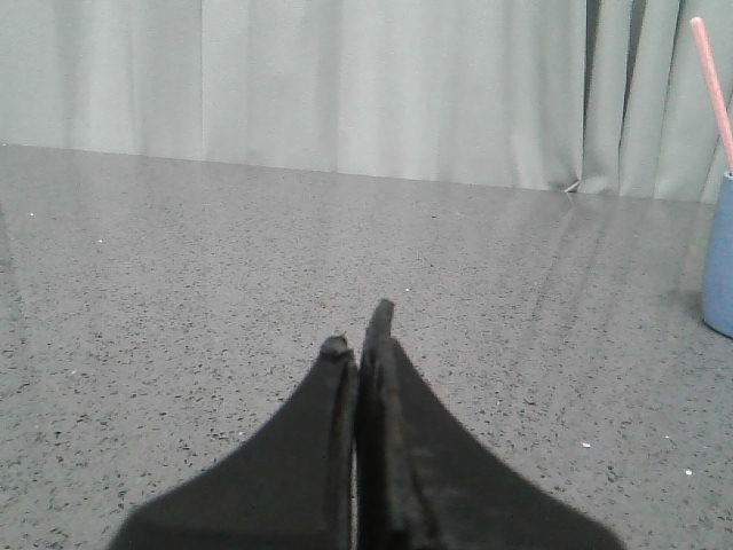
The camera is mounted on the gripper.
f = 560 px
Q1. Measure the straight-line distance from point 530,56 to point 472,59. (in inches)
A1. about 2.9 in

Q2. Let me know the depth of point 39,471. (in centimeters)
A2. about 22.2 cm

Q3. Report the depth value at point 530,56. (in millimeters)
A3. about 730 mm

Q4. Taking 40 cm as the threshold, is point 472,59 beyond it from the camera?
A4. yes

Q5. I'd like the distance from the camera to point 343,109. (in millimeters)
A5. about 760 mm

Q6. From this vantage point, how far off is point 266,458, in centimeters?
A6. about 6.8 cm

